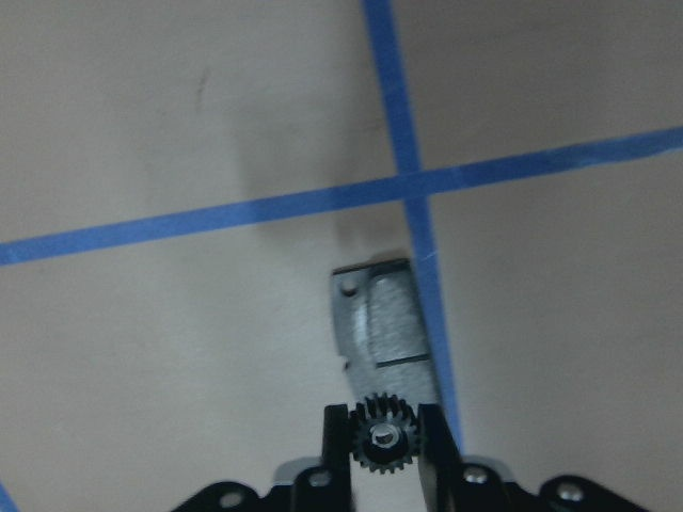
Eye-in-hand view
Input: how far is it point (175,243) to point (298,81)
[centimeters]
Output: 8.4 centimeters
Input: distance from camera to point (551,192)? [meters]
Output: 0.200 meters
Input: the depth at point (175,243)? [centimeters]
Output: 20.8 centimeters
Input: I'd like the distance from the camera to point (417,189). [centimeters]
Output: 19.9 centimeters
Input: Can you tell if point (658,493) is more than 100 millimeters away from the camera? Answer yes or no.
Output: yes
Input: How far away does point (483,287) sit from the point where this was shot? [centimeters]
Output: 21.7 centimeters
